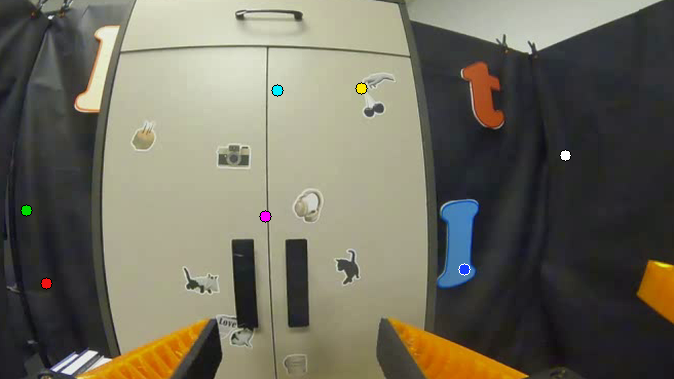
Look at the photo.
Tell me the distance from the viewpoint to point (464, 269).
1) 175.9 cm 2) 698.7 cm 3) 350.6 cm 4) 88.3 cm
4) 88.3 cm
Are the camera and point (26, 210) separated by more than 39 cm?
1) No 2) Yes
2) Yes
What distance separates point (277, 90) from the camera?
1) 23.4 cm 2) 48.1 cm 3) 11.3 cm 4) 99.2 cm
2) 48.1 cm
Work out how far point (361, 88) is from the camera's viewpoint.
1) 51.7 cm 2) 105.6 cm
1) 51.7 cm
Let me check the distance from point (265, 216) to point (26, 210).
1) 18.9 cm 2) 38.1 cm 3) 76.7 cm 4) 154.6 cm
3) 76.7 cm
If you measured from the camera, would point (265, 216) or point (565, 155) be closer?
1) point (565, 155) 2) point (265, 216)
2) point (265, 216)
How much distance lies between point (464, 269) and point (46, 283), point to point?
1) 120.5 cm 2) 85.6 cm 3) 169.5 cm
1) 120.5 cm
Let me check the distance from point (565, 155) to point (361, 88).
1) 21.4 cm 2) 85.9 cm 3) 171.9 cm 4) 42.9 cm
2) 85.9 cm
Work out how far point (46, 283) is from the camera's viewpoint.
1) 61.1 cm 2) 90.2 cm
1) 61.1 cm
